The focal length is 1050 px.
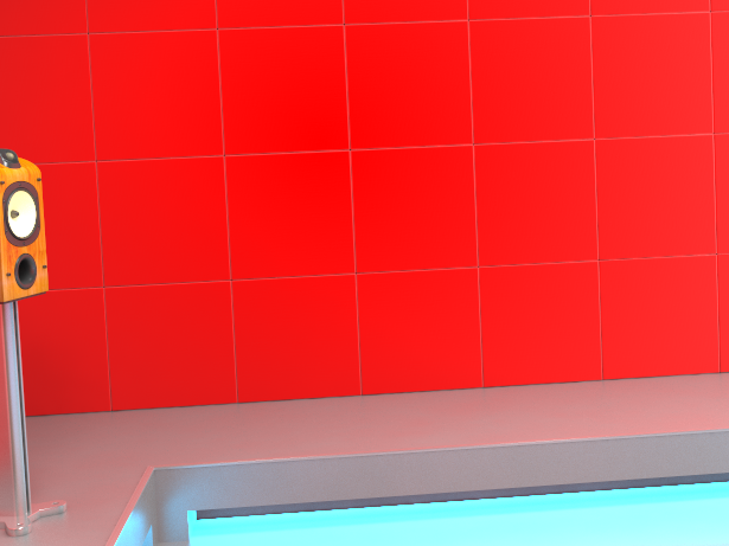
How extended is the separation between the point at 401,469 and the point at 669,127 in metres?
1.82

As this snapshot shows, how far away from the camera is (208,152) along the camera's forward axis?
418 cm

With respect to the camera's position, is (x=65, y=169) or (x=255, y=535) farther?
(x=65, y=169)

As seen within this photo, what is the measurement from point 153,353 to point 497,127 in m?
1.65

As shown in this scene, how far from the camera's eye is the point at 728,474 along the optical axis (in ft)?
12.5

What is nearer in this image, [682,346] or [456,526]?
[456,526]

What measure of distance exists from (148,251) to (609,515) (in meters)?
2.02

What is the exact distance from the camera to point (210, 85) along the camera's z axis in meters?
4.14

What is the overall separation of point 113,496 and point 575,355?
1.99 meters

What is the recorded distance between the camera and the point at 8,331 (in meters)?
2.99

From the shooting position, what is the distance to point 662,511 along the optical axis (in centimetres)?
355

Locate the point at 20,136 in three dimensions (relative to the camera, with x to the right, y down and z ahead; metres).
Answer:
(-1.34, -0.53, 4.14)

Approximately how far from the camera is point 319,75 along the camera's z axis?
416 centimetres

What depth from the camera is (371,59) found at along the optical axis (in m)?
4.16

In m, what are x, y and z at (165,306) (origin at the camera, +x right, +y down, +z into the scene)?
(-0.79, 0.13, 4.24)

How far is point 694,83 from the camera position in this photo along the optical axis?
4221 millimetres

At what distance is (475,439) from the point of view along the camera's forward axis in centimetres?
362

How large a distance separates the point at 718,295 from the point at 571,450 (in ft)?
3.96

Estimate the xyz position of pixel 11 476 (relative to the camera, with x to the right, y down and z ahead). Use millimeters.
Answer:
(-989, 569, 3039)

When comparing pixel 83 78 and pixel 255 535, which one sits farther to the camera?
pixel 83 78

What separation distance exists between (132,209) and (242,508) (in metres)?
1.27
